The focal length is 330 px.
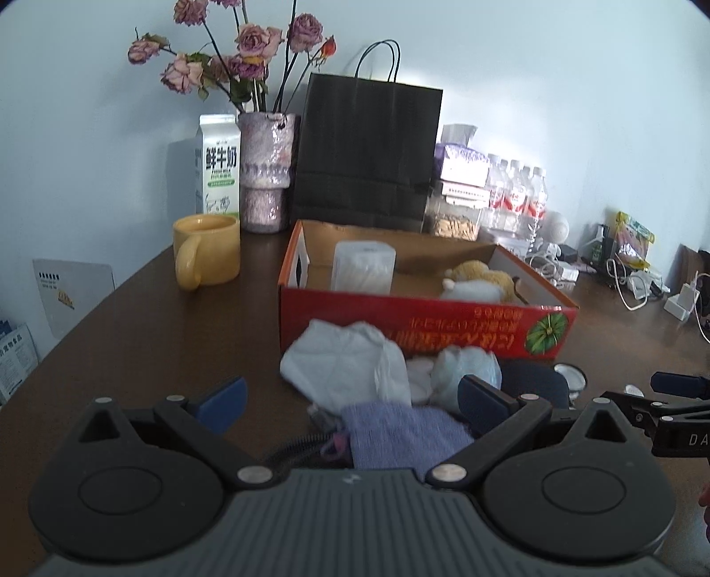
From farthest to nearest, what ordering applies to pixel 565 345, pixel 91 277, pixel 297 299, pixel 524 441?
pixel 91 277
pixel 565 345
pixel 297 299
pixel 524 441

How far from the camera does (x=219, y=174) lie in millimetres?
531

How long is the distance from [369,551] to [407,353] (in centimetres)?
28.5

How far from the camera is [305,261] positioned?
47.1 cm

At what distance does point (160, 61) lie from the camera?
0.547m

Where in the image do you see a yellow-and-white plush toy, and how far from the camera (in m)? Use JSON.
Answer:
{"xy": [481, 281], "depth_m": 0.403}

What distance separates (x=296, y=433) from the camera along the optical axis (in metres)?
0.227

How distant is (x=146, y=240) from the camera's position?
74.8 centimetres

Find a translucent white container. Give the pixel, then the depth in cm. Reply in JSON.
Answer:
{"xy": [363, 267], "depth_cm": 35.2}

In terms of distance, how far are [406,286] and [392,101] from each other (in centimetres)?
35.2

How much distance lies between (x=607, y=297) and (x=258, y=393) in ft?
2.392

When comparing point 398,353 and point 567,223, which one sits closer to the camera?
point 398,353

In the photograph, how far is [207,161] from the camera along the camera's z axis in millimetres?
506

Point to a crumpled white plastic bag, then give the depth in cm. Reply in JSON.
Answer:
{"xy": [342, 362], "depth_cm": 26.4}

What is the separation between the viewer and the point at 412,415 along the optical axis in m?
0.219

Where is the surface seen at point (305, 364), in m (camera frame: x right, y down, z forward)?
(-0.039, 0.056, 0.270)

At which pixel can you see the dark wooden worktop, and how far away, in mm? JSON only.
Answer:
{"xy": [178, 337], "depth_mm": 309}

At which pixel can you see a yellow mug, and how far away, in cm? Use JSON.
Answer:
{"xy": [209, 251], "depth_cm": 39.2}

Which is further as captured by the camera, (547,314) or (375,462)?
(547,314)

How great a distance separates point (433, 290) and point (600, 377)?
27.4 centimetres

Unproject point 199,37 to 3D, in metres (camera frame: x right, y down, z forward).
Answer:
(-0.352, -0.595, 0.526)

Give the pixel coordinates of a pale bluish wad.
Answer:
[465,369]

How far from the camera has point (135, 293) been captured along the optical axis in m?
0.374
